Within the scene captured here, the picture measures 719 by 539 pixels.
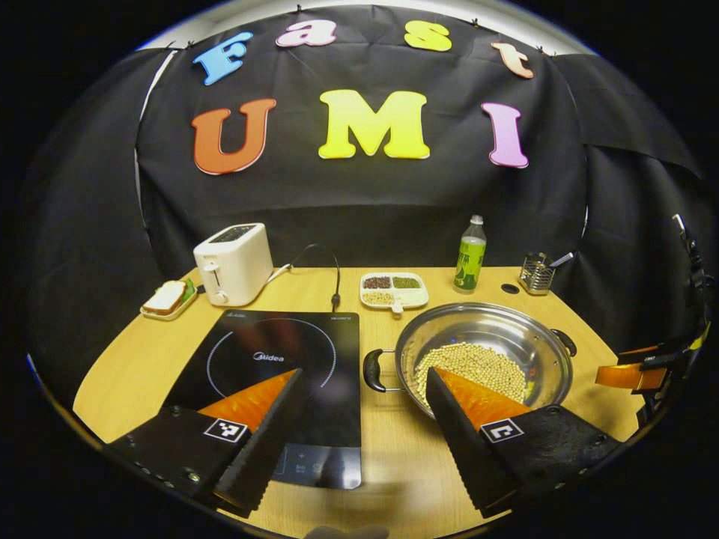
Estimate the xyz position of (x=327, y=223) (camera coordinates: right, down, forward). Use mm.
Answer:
(-98, -159, 714)

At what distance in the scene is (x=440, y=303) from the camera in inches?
20.04

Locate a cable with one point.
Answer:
(338, 284)

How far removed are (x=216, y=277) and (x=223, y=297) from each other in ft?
0.18

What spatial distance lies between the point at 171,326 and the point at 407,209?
73.7 cm

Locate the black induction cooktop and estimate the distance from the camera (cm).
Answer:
(269, 359), 29.9 cm

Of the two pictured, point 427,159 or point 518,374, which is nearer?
point 518,374

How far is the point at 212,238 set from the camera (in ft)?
1.65

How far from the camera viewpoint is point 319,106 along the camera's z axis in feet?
1.86

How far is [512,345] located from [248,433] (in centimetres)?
39.8

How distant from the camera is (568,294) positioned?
0.77m

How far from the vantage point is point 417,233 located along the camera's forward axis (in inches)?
28.97

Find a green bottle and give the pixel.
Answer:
[470,257]

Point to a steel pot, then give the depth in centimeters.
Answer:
[493, 325], 35.4 centimeters

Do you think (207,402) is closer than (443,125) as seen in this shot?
Yes

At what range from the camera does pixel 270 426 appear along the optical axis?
3.09 inches

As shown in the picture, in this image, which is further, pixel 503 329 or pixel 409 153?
pixel 409 153

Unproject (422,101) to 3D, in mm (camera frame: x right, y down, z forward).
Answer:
(191, -610, 564)

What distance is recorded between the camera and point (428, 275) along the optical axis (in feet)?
2.08

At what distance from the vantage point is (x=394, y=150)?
63.8 centimetres

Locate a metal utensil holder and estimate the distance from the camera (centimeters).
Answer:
(537,273), 48.3 centimeters

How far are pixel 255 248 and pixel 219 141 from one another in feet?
1.55

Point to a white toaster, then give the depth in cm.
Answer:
(234, 261), 45.4 cm
